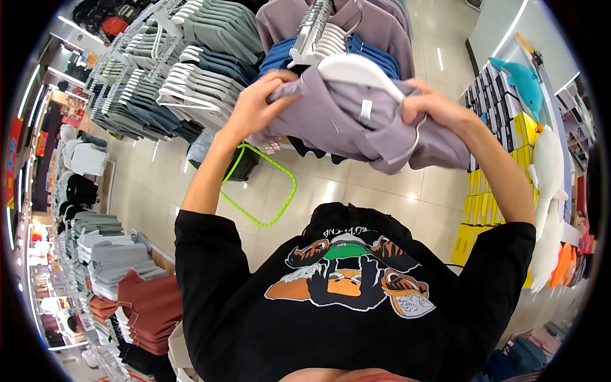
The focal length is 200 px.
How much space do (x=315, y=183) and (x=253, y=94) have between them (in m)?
1.259

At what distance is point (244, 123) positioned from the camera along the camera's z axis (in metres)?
0.307

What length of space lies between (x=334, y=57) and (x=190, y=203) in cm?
33.2

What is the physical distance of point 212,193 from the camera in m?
0.339

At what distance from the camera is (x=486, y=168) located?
7.83 inches

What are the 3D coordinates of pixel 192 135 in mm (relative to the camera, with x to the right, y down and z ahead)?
(-741, -368, 1118)

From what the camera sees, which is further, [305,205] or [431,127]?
[305,205]

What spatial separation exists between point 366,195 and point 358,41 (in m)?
1.145

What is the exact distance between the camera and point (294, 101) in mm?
308

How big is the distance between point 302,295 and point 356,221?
278 millimetres

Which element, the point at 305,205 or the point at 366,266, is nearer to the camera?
the point at 366,266

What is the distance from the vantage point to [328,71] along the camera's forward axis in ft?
0.700

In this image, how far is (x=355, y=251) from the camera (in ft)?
1.089

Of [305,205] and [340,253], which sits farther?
[305,205]

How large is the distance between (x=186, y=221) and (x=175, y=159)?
2081 mm

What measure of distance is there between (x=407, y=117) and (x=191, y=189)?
37.2cm

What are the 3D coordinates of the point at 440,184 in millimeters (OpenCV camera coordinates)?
(1130, -53, 1325)

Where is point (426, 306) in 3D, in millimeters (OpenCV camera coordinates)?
(157, 148, 181)

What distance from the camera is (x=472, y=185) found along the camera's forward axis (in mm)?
1163

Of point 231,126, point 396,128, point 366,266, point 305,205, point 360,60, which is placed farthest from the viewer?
point 305,205

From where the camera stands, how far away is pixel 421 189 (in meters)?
1.343

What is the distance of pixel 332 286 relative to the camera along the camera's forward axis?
0.243m

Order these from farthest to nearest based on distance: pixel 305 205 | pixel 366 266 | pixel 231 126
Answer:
pixel 305 205 > pixel 231 126 > pixel 366 266
